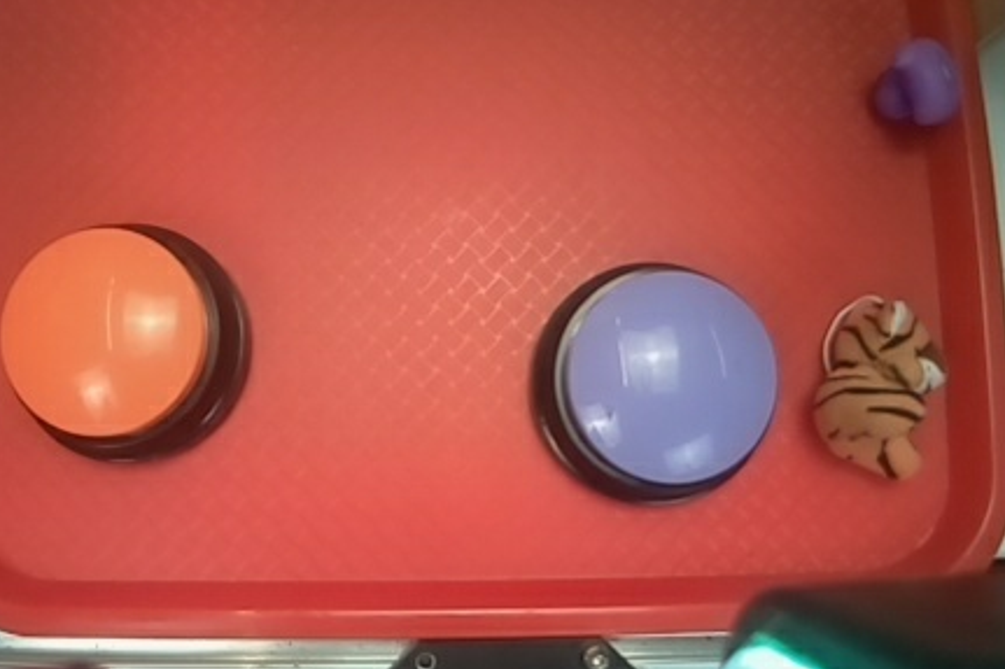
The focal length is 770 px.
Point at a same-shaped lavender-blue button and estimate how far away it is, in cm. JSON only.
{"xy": [672, 371], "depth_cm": 25.4}
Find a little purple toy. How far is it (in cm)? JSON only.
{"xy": [917, 87], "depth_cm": 27.9}
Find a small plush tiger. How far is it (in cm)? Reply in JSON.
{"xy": [877, 385], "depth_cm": 27.7}
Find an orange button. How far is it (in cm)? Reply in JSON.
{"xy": [108, 332], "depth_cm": 24.8}
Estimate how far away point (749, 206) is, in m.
0.294
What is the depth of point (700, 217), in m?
0.294
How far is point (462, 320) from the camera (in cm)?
29.1
